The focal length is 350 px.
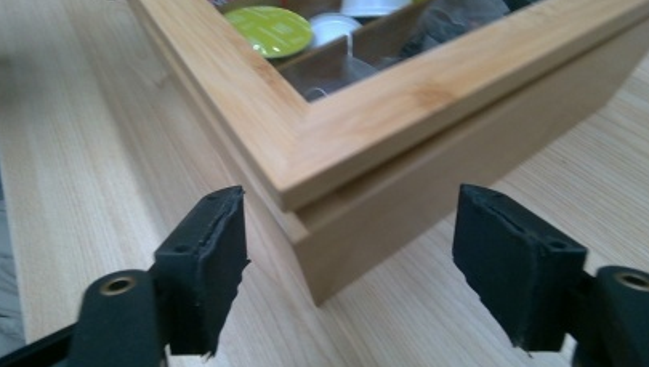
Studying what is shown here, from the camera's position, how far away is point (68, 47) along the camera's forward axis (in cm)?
32.3

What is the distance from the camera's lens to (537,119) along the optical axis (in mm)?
167

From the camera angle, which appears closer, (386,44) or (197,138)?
(386,44)

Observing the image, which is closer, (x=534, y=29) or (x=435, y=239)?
(x=534, y=29)

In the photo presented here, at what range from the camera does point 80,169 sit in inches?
9.27

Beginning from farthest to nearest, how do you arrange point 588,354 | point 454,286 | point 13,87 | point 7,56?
1. point 7,56
2. point 13,87
3. point 454,286
4. point 588,354

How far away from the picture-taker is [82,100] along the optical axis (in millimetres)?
278

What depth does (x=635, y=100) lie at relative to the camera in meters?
0.23

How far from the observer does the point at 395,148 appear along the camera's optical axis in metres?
0.11

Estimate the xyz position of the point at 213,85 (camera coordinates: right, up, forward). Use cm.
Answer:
(-3.7, 3.3, 11.7)

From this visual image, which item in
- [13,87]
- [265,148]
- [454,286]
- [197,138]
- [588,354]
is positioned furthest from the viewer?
[13,87]

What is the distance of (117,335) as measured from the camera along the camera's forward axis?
52mm

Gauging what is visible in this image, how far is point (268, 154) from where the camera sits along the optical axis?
0.10 metres

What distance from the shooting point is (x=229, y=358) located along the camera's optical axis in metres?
0.16

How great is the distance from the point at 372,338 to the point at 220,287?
0.11m

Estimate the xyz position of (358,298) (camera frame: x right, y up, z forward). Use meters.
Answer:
(0.017, -0.057, 0.171)

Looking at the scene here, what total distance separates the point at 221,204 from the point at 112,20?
362 millimetres

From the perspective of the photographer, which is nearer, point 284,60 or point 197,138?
point 284,60

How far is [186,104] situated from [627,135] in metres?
0.29

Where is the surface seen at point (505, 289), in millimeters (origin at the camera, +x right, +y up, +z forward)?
(40, -23, 76)

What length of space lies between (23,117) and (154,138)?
0.404 ft

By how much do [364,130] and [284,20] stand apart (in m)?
0.12

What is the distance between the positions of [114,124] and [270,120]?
0.687ft
